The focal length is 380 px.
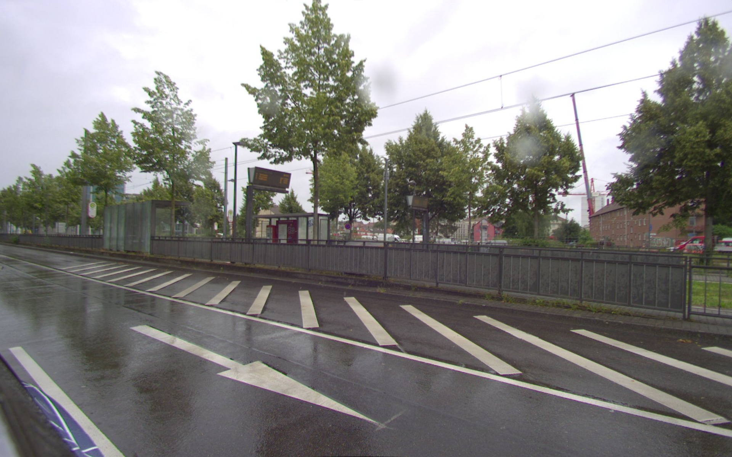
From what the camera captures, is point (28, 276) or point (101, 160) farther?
point (101, 160)

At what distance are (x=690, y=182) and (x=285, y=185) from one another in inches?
991

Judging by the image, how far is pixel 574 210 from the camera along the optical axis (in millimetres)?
28945

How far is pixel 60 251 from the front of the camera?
29.5 metres

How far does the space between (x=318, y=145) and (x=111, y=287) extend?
23.6 ft

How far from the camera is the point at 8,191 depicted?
4344cm

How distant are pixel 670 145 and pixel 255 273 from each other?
91.2 feet

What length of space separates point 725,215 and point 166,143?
31506 millimetres

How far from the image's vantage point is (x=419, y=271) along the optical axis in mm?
8778

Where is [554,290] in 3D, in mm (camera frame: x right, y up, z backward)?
(3541, -1129, -6943)

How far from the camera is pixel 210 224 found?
201 ft

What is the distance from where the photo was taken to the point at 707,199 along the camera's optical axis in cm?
2367

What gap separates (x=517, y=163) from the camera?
2808 centimetres

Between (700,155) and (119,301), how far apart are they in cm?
2726

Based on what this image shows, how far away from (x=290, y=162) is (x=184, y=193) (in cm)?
6089

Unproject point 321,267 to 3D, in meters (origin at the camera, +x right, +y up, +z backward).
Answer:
(-1.10, -1.12, -10.88)

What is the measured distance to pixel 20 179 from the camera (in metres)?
44.3

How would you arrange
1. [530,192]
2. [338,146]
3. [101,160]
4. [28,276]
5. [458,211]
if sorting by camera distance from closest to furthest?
1. [338,146]
2. [28,276]
3. [101,160]
4. [530,192]
5. [458,211]

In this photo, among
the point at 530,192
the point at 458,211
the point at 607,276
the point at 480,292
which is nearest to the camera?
the point at 607,276

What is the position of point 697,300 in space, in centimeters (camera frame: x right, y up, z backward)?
(503, -107, -567)

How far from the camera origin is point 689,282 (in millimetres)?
5750

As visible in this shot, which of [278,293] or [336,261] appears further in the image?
[278,293]
